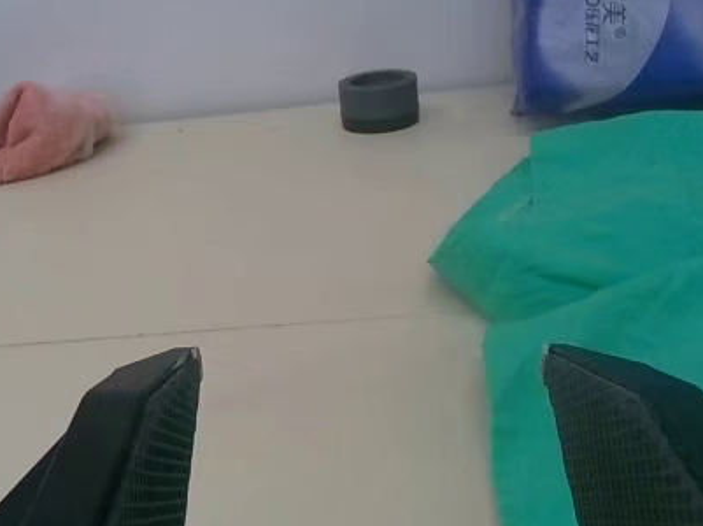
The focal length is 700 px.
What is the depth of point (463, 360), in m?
0.265
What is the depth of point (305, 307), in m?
0.313
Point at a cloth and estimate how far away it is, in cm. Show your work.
Location: (39, 130)
Opposite edges: (8, 91), (39, 174)
Apparent size = sqrt((39 - 8)^2 + (174 - 91)^2) = 89 px
Physical size ≈ 7.1 cm
Depth = focal length * physical size / apparent size = 700 * 7.1 / 89 = 55.8 cm
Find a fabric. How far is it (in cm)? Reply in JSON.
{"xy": [700, 248], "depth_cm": 28.1}
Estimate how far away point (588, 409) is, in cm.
9.0
